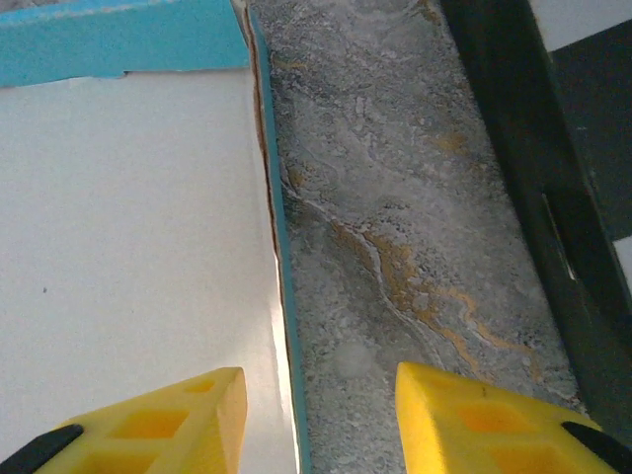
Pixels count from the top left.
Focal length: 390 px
Between the spot at (187, 85) and the spot at (522, 363), how far is it, in centimetres? Roughly is fine.

14 cm

Give an estimate of the distance between the spot at (298, 239) and the spot at (426, 104). Answer in centimetres. Roughly is fine.

6 cm

camera to the spot at (59, 35) distance pls
Answer in centimetres. Roughly is fine.

11 cm

Measure the straight-line distance from the spot at (296, 404) to the spot at (425, 115). Answer in centimetres. Roughly is fine.

10 cm

